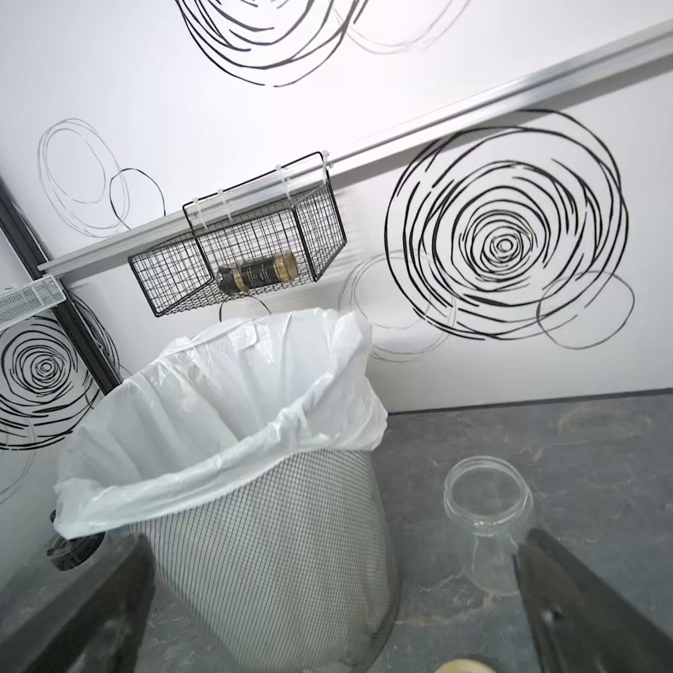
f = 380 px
Along the approach axis only, how far from the fingertips to the jar located at <488, 494>? A rough figure will do.
=> Still 23 centimeters.
What's the left-right separation from the fingertips to the jar located at <488, 494>? A rough figure will do.
=> My estimate is 16 centimeters to the right.
